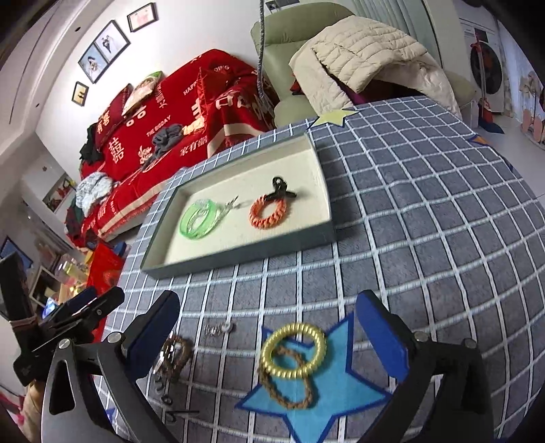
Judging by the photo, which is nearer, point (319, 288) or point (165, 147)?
point (319, 288)

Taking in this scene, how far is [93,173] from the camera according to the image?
1.700 m

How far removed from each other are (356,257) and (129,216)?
169.5cm

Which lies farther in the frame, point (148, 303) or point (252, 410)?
point (148, 303)

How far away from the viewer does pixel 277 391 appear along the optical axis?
14.2cm

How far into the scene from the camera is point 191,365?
18.8 centimetres

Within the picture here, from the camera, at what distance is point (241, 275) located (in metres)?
0.239

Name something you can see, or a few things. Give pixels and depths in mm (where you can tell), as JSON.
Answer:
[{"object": "brown beaded bracelet", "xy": [175, 354]}, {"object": "shallow cream-lined tray", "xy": [238, 256], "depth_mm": 235}, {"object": "yellow coil ring", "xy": [295, 351]}, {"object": "brown braided cord", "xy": [290, 385]}, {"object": "orange coil bracelet", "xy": [267, 213]}, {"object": "green bangle", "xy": [199, 220]}]

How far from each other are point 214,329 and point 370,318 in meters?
0.175

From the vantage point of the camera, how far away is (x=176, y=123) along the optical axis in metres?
1.407

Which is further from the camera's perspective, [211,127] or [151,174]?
[151,174]

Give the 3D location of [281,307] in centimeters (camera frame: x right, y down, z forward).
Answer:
(1.4, 7.2, 19.4)

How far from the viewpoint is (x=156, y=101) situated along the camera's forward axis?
1322 mm

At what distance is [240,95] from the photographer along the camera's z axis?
0.846 metres

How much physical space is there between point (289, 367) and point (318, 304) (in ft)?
0.207

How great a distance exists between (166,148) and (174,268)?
4.212 feet

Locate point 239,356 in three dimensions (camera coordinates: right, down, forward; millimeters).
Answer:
(-26, 120, 177)

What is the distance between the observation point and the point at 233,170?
1.262ft
